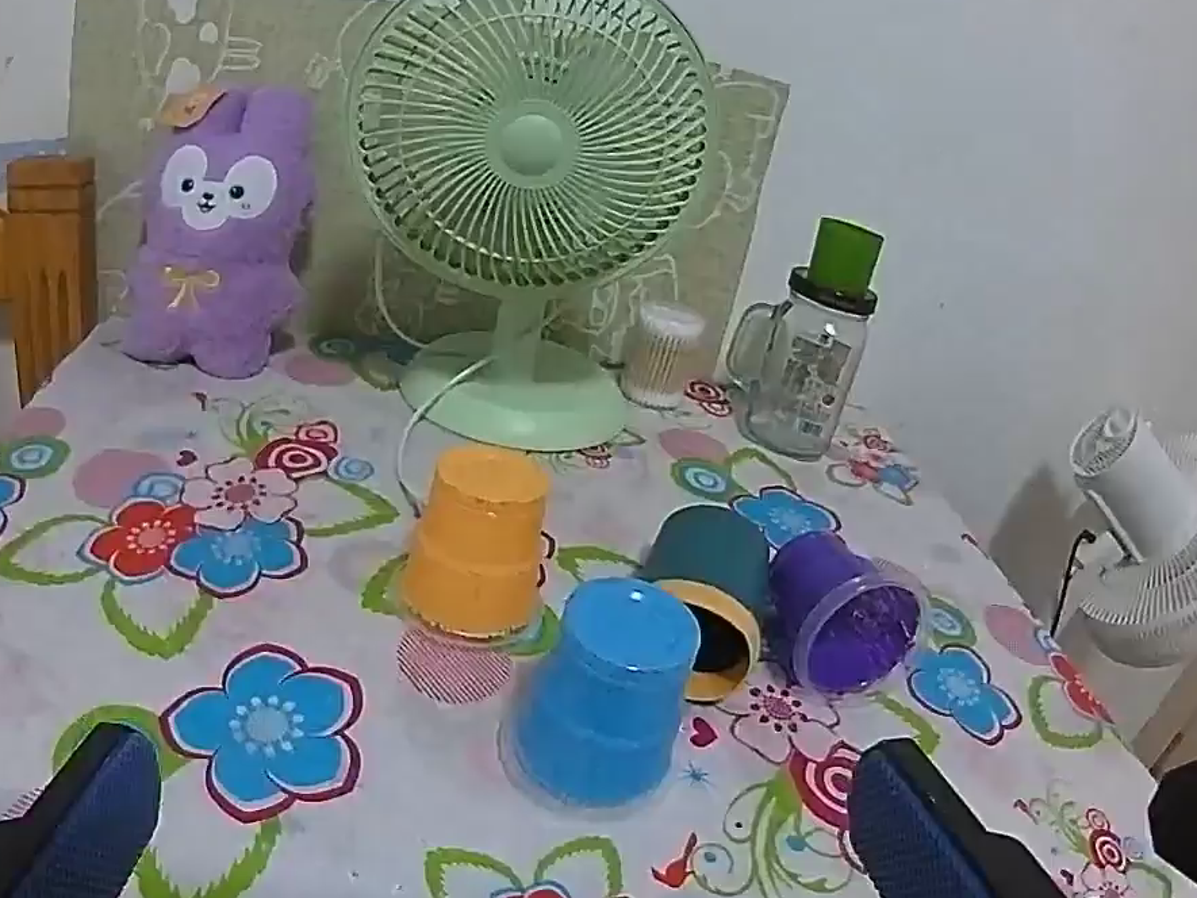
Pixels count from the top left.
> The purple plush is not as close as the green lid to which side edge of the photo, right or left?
right
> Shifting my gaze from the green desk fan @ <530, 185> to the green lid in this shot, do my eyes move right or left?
right
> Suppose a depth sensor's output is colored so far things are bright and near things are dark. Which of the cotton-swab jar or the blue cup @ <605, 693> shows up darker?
the blue cup
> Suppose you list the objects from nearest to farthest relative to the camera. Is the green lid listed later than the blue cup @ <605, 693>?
yes
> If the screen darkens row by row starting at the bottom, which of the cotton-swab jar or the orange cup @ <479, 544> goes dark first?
the orange cup
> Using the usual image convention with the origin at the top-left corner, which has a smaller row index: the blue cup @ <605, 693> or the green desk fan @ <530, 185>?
the green desk fan
